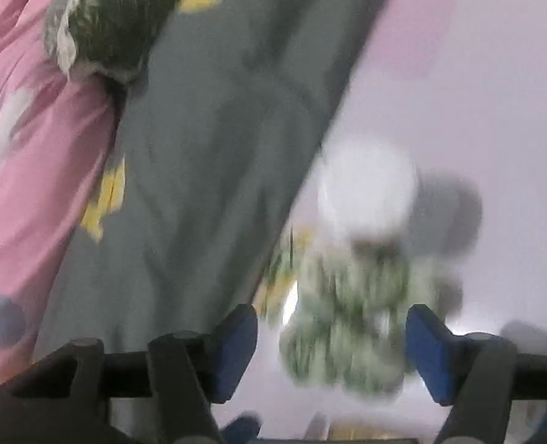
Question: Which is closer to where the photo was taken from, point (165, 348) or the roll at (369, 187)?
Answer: Point (165, 348), I think.

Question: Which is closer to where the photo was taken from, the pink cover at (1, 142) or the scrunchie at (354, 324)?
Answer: The scrunchie, I think.

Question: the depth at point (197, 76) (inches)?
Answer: Estimated at 12.1 in.

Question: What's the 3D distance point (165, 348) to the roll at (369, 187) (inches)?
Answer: Somewhere around 5.6 in.

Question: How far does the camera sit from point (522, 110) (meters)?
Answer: I'd say 0.228 m.

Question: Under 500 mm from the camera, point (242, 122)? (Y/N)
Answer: Y

